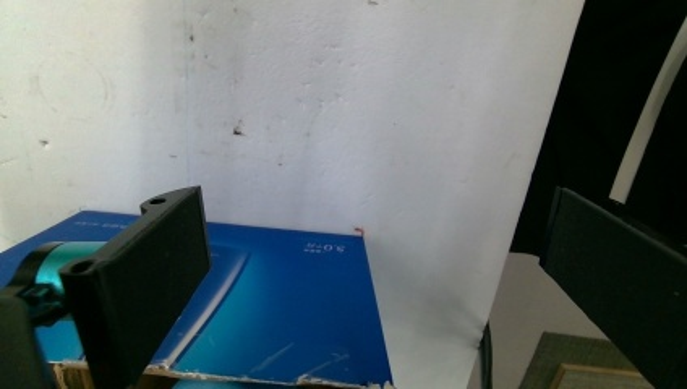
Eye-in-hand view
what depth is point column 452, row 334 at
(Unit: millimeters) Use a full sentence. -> In this image, the depth of point column 452, row 334 is roughly 364 millimeters.
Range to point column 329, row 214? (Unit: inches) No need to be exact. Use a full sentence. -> Relative to the camera, point column 329, row 214 sits at a depth of 12 inches.
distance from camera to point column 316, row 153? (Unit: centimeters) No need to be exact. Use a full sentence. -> Relative to the camera, point column 316, row 153 sits at a depth of 29 centimeters.
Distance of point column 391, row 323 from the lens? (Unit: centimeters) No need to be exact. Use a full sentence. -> The distance between the lens and point column 391, row 323 is 35 centimeters.
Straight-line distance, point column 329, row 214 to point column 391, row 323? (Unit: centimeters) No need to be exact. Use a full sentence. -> The distance separating point column 329, row 214 and point column 391, row 323 is roughly 13 centimeters.
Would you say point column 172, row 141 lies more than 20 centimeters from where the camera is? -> Yes
